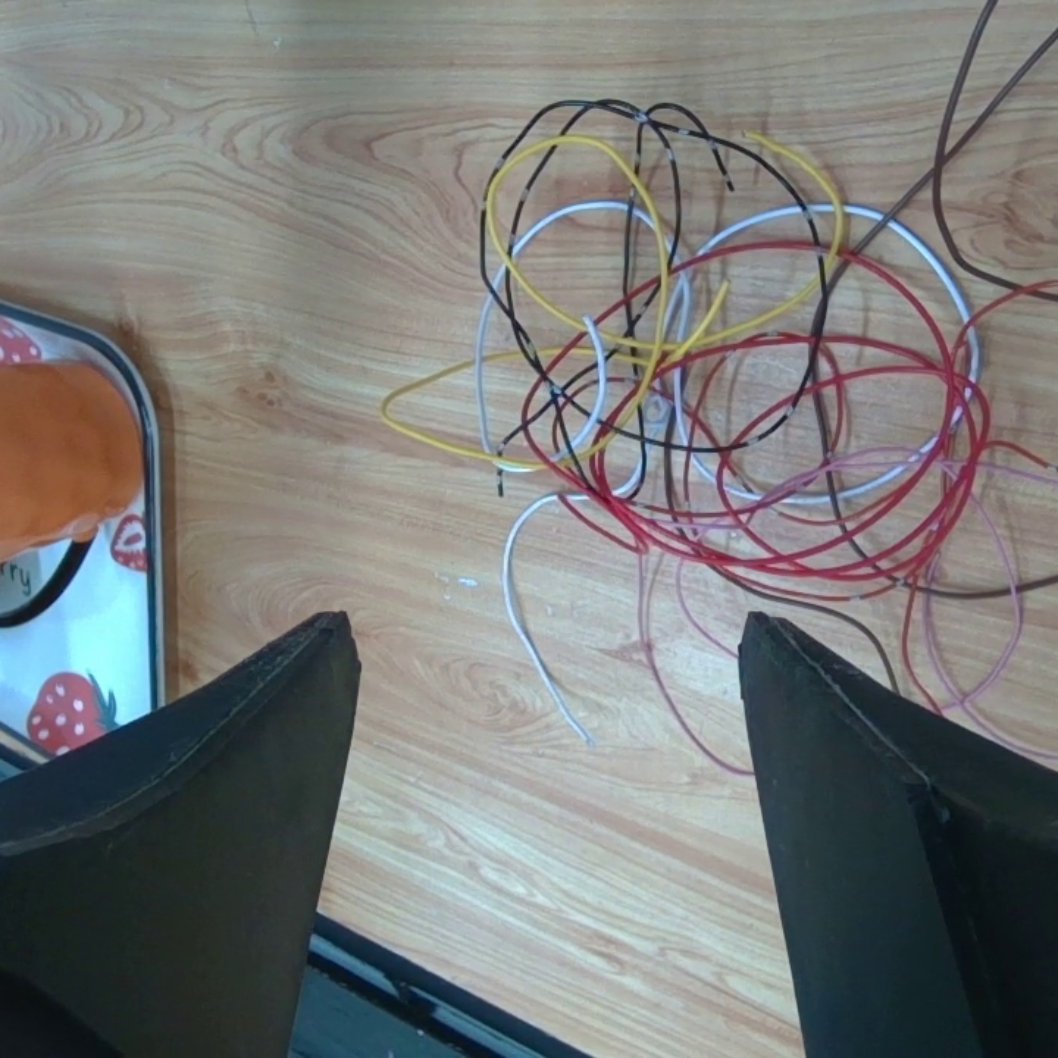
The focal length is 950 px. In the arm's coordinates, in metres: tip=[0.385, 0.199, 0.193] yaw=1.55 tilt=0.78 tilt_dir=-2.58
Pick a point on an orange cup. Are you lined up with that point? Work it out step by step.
Orange cup: at (3, 443)
Going straight down, the gripper lands at: (823, 455)
Error right in the image: about -0.323 m
Error up in the image: about -0.007 m
Image right, in the arm's axes = (cos(yaw), sin(yaw)) = (cos(1.55), sin(1.55)) = (0.021, 1.000)
Image up, in the arm's axes = (-sin(yaw), cos(yaw)) = (-1.000, 0.021)
Move = error right * image right + error up * image up = -0.323 * (0.021, 1.000) + (-0.007) * (-1.000, 0.021) = (0.000, -0.323) m
New position = tip + move = (0.385, 0.199) + (0.000, -0.323) = (0.385, -0.124) m
Distance to move = sqrt(0.000^2 + (-0.323)^2) = 0.323 m
Lined up (within 0.02 m)? 0.323 >= 0.02, so no
